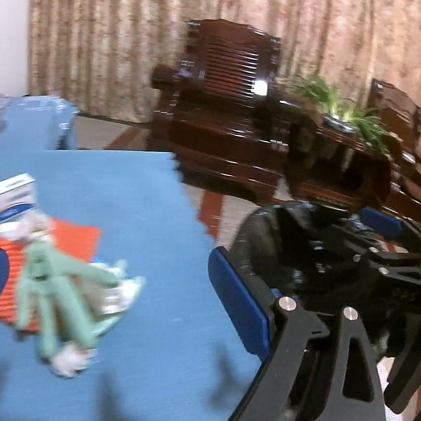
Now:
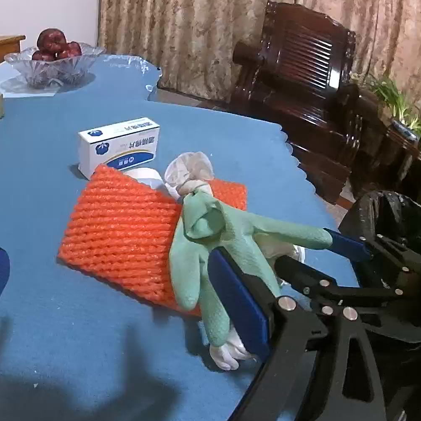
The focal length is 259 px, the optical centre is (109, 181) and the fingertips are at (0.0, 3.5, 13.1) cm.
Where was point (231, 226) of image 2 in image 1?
[52, 269]
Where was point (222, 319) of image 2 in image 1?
[46, 339]
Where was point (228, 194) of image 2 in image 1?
[74, 238]
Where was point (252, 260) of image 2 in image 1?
[63, 295]
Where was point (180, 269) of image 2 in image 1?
[19, 302]
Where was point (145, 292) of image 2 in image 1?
[6, 317]
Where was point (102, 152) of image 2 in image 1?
out of view
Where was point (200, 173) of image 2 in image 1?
[39, 226]
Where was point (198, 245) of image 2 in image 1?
[34, 282]
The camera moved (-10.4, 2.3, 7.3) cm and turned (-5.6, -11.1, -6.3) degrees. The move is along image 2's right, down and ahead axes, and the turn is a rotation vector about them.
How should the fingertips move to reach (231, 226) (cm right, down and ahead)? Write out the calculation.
Match in image 1: (52, 269)
Lens distortion: too large to triangulate
Estimated depth ≈ 16.8 cm
Right of the camera ≈ 8.6 cm
Down from the camera ≈ 3.2 cm
Offset = (right, down, depth) - fingertips = (8.6, 3.2, 16.8) - (0.0, 3.5, 13.1) = (8.6, -0.3, 3.7) cm
Between the fingers? no
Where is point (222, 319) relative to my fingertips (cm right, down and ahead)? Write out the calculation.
Match in image 1: (46, 339)
Lens distortion: too large to triangulate
Estimated depth ≈ 14.3 cm
Right of the camera ≈ 7.5 cm
Down from the camera ≈ 9.2 cm
Offset = (right, down, depth) - fingertips = (7.5, 9.2, 14.3) - (0.0, 3.5, 13.1) = (7.5, 5.7, 1.2) cm
Between the fingers? no
